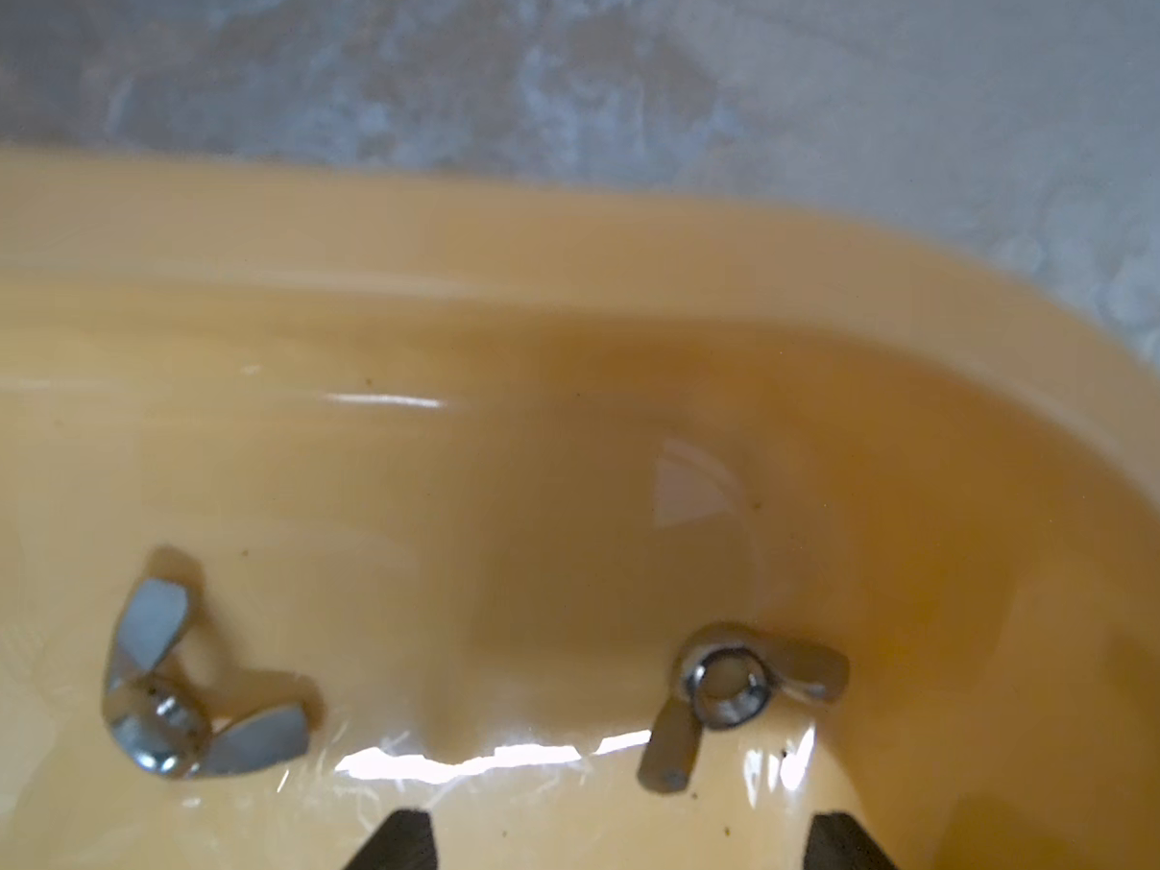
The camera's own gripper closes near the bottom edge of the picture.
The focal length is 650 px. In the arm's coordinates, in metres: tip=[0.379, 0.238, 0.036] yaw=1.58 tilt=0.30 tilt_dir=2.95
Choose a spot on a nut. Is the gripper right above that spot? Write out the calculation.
Nut: at (738, 695)
Spot straight below the gripper: (618, 777)
Error right in the picture ≈ 0.020 m
Error up in the picture ≈ 0.016 m
Picture right, in the arm's axes = (cos(yaw), sin(yaw)) = (cos(1.58), sin(1.58)) = (-0.009, 1.000)
Picture up, in the arm's axes = (-sin(yaw), cos(yaw)) = (-1.000, -0.009)
Move = error right × picture right + error up × picture up = 0.020 × (-0.009, 1.000) + 0.016 × (-1.000, -0.009) = (-0.016, 0.020) m
Target = tip + move = (0.379, 0.238) + (-0.016, 0.020) = (0.363, 0.258) m
Length of the move = √((-0.016)² + 0.020²) = 0.026 m
Lined up (within 0.02 m)? 0.026 ≥ 0.02, so no
